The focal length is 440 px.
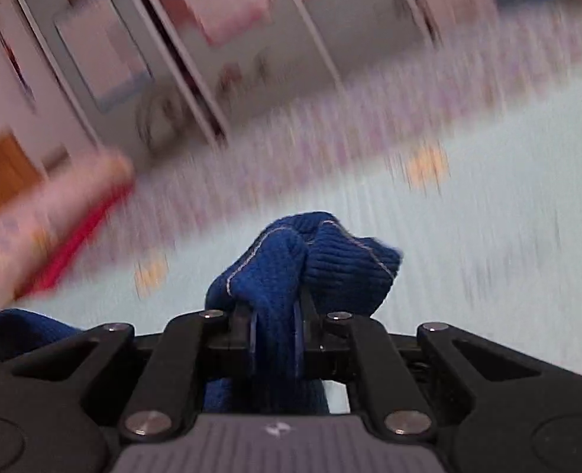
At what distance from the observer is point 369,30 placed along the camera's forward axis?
213.2 centimetres

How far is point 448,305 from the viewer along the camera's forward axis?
1.485 ft

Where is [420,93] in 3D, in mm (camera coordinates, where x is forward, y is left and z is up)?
(1041, -331, 357)

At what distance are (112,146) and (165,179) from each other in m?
1.229

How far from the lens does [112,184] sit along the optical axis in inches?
63.73

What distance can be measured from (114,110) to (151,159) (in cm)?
38.7

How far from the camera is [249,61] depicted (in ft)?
7.388

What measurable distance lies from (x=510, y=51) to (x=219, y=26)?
1671mm

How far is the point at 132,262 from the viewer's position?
1.024 m

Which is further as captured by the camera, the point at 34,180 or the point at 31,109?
the point at 31,109

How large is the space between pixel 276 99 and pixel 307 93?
0.175 metres

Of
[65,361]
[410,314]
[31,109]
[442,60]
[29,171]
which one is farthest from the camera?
[31,109]

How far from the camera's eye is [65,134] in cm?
232.3

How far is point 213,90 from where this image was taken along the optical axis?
7.717 feet

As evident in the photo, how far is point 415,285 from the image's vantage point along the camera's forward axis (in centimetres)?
51.1

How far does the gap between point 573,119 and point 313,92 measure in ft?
6.143

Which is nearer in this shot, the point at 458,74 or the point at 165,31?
the point at 458,74

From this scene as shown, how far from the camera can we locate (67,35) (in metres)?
2.189

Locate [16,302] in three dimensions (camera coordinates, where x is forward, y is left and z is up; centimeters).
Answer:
(108.3, 78.5, -21.1)

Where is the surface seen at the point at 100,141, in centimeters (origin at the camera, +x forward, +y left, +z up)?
(254.6, 120.6, 57.8)

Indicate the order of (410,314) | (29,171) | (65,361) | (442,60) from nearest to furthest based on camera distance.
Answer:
(65,361) → (410,314) → (442,60) → (29,171)

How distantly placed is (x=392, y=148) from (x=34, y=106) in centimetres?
213.9

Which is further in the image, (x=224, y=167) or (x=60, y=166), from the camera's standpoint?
(x=60, y=166)
